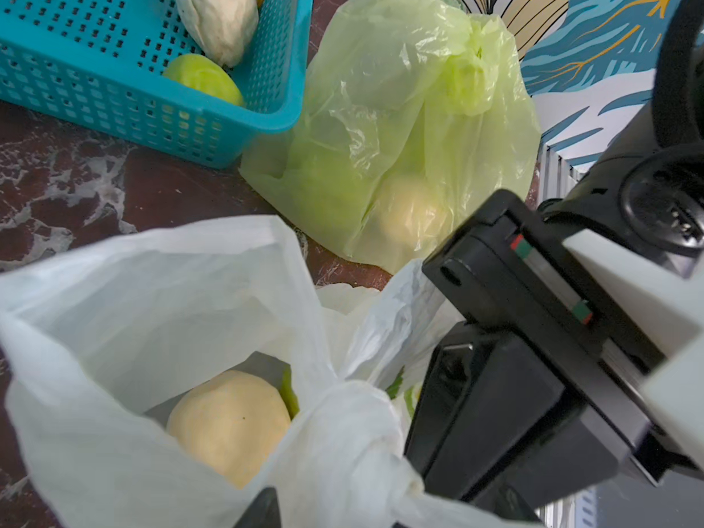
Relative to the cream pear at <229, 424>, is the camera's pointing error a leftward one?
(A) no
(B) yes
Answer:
A
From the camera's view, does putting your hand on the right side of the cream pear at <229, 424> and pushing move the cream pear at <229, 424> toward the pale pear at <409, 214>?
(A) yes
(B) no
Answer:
B
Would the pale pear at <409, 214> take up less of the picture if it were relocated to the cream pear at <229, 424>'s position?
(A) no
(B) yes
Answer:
A
